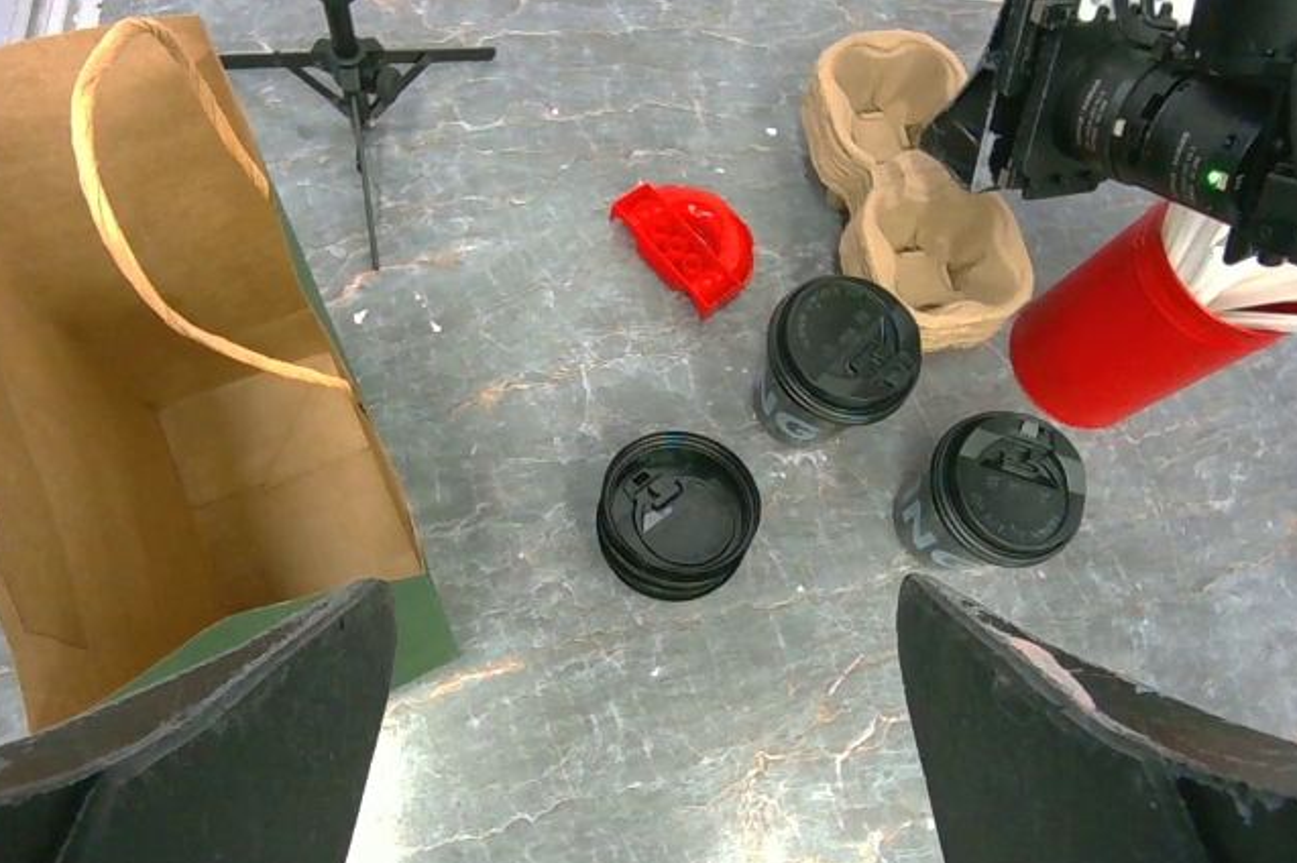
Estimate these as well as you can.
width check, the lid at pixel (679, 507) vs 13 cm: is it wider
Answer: No
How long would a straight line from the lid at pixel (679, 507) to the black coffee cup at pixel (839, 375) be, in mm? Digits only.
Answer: 119
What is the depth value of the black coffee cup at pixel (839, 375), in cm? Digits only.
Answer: 48.6
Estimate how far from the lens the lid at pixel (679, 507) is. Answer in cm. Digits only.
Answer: 51.6
